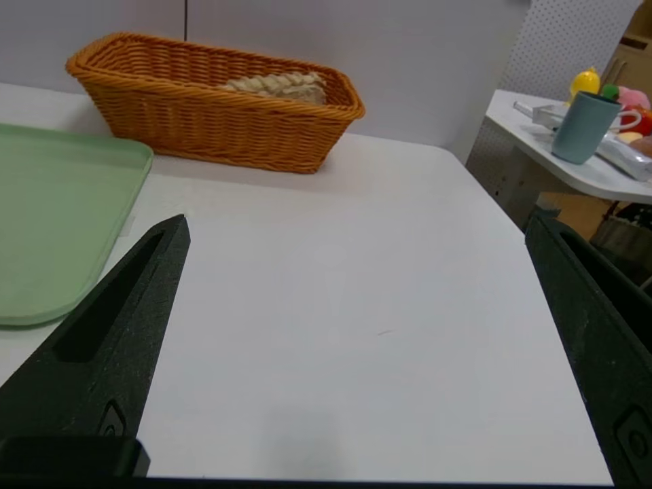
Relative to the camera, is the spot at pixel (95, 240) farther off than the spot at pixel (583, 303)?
Yes.
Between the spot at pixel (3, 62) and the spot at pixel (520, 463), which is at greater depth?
The spot at pixel (3, 62).
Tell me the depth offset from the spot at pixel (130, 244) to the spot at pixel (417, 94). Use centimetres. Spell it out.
Twenty-nine centimetres.
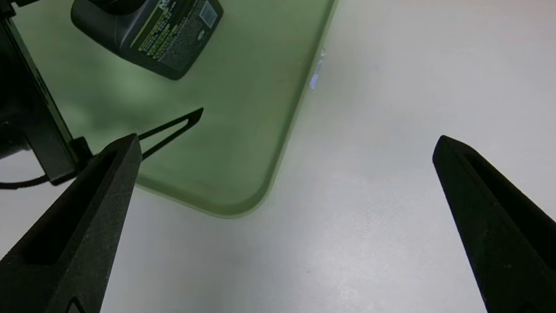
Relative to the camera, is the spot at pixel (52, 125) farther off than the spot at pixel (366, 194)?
No.
